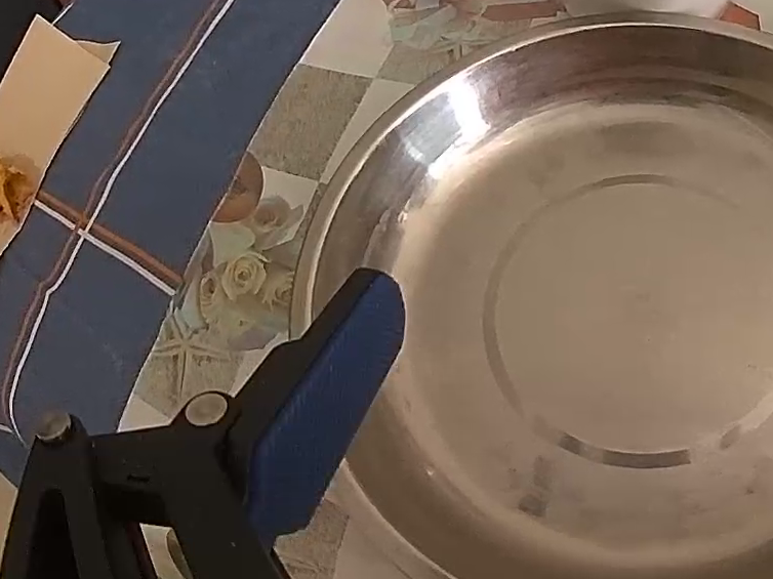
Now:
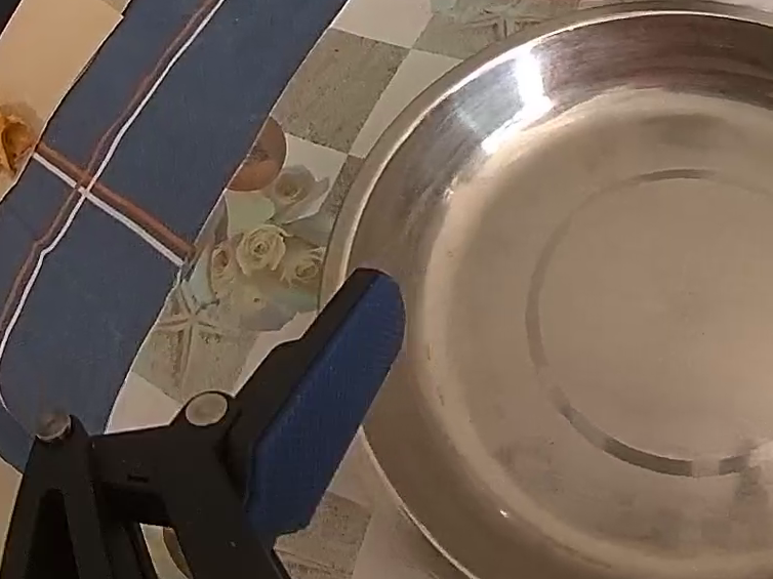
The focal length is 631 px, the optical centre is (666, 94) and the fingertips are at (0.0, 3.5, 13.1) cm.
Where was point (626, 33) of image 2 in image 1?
[567, 49]
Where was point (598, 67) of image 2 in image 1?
[542, 83]
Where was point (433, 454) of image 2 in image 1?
[399, 459]
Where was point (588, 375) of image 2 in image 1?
[545, 379]
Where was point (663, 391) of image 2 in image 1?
[616, 391]
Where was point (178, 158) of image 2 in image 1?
[167, 195]
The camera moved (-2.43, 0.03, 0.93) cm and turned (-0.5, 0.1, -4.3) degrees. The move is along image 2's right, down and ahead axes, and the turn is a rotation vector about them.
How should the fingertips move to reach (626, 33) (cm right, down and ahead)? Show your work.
Match in image 1: (567, 49)
Lens distortion: small
With the camera's turn undone = (567, 49) rotated by (0.5, -0.1, 4.3) degrees = (570, 36)
Disparity in x = 570 - 626 = -56 px
Pixels from centre = 570 - 666 = -96 px
Depth = (focal length * move right - pixels from centre * move ahead) / disparity = (631 * (-2.43) - (-96) * 0.93) / (-56) = (-1533.33 - (-89.28)) / (-56) = -1444.05 / (-56) = 25.8 cm
Right of the camera = (x - centre x) * depth / focal length = (626 - 666) * 25.8 / 631 = -1.6 cm
Down from the camera = (y - centre y) * depth / focal length = (33 - 94) * 25.8 / 631 = -2.5 cm
Offset = (right, down, depth) - fingertips = (-1.6, -2.5, 25.8) - (0.0, 3.5, 13.1) = (-1.6, -6.0, 12.7) cm
Between the fingers? no
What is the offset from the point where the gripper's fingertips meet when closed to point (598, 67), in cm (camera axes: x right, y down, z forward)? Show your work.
Match in image 1: (542, 83)
Lens distortion: small
With the camera's turn undone = (542, 83) rotated by (0.5, -0.1, 4.3) degrees = (542, 68)
Disparity in x = 542 - 598 = -56 px
Pixels from centre = 542 - 666 = -124 px
Depth = (focal length * move right - pixels from centre * move ahead) / disparity = (631 * (-2.43) - (-124) * 0.93) / (-56) = (-1533.33 - (-115.32)) / (-56) = -1418.01 / (-56) = 25.3 cm
Right of the camera = (x - centre x) * depth / focal length = (598 - 666) * 25.3 / 631 = -2.7 cm
Down from the camera = (y - centre y) * depth / focal length = (67 - 94) * 25.3 / 631 = -1.1 cm
Offset = (right, down, depth) - fingertips = (-2.7, -1.1, 25.3) - (0.0, 3.5, 13.1) = (-2.7, -4.6, 12.2) cm
Between the fingers? no
